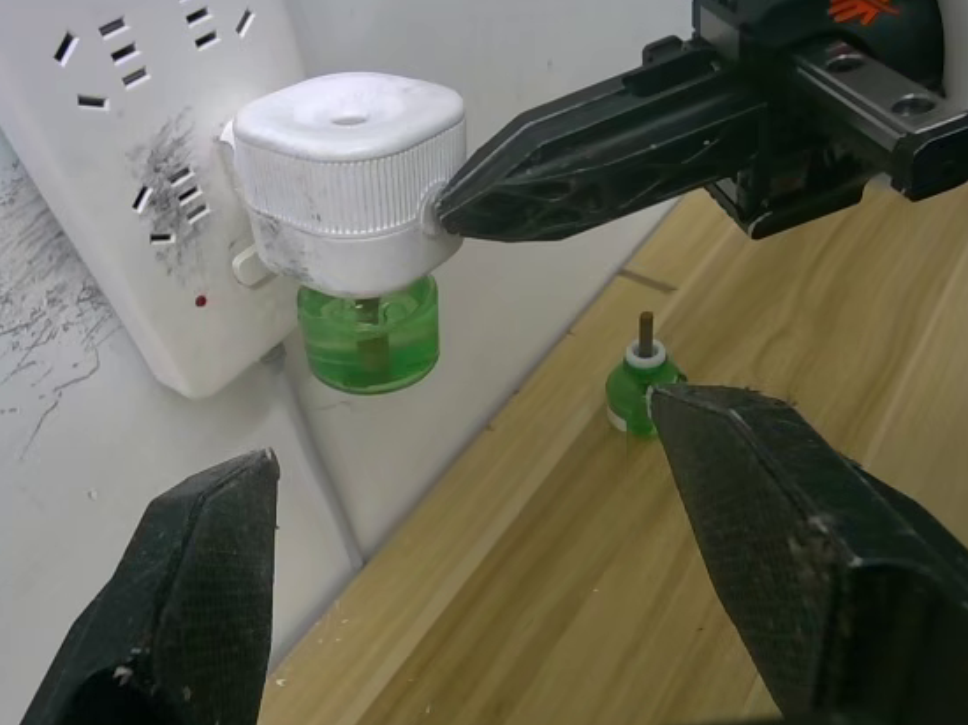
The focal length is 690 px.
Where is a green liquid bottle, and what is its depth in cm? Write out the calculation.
Position in the image: (366, 338)
Endpoints: (305, 345), (439, 332)
Size in the image = sqrt((439 - 305)**2 + (345 - 332)**2) = 135 px
Physical size ~ 4.3 cm
Depth = focal length * physical size / size in the image = 690 * 4.3 / 135 = 22.0 cm
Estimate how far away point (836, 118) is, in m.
0.132
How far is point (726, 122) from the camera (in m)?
0.146
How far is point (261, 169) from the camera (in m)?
0.181
